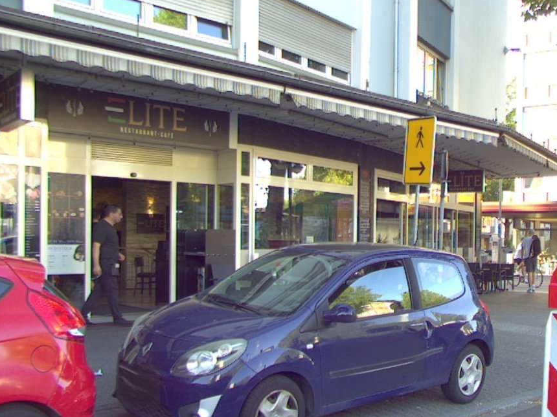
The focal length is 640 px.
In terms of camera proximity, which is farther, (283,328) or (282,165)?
(282,165)

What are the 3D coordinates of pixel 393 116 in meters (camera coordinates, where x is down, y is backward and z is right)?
(-1.48, -10.68, 1.92)

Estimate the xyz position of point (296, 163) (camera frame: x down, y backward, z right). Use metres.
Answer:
(-0.87, -13.07, 0.39)

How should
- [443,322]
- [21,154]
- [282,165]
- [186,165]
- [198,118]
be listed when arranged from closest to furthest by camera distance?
[443,322] < [21,154] < [198,118] < [186,165] < [282,165]

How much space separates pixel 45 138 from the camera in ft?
33.6

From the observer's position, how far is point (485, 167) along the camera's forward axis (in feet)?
62.1

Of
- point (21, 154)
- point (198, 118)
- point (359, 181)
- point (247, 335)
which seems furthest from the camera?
point (359, 181)

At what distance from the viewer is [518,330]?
10.2 metres

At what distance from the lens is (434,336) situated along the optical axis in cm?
558

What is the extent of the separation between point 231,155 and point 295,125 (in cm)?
157

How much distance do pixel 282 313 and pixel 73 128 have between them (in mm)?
6643

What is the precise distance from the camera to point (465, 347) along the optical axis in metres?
5.93

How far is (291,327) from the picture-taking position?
15.3 ft

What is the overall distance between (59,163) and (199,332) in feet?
21.3

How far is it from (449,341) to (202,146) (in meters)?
7.08

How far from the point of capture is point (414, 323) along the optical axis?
546 cm

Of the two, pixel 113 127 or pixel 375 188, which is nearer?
pixel 113 127

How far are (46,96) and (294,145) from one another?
4628 millimetres

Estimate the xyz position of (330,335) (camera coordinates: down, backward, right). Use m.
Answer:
(0.94, -4.87, 0.40)

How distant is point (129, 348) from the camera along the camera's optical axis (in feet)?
16.6

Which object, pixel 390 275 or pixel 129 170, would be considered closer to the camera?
pixel 390 275

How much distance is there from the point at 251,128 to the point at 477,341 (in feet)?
21.2

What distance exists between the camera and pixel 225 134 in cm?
1121
